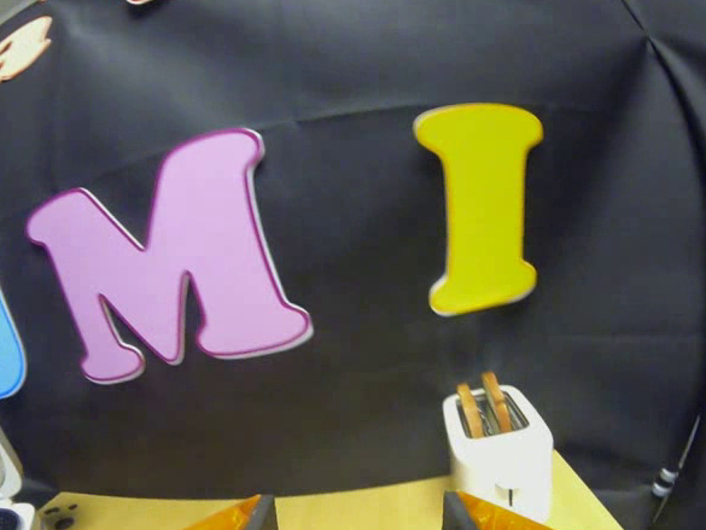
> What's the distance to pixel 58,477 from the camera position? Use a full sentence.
The depth of pixel 58,477 is 51.1 cm.
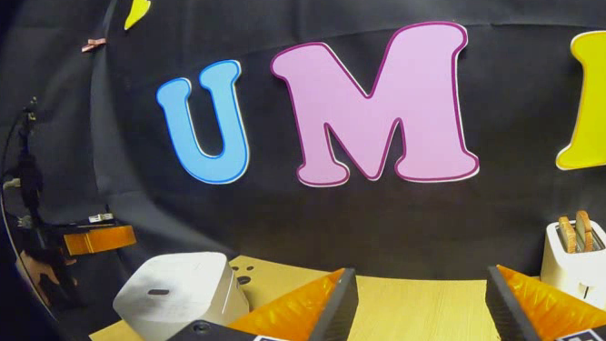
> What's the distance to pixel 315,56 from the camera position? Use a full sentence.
The depth of pixel 315,56 is 49.4 cm.
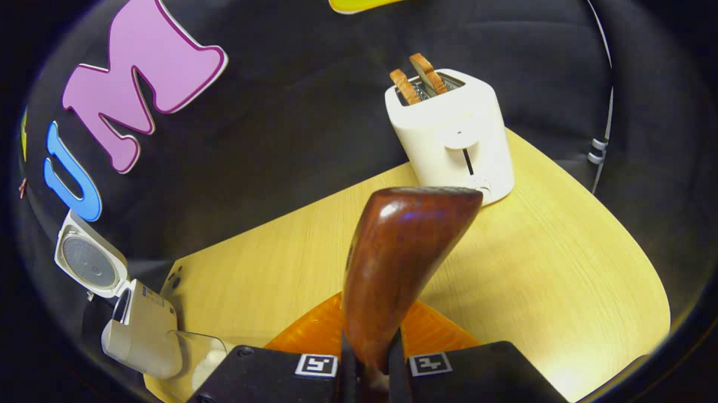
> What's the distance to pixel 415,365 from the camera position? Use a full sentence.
The depth of pixel 415,365 is 6.4 cm.
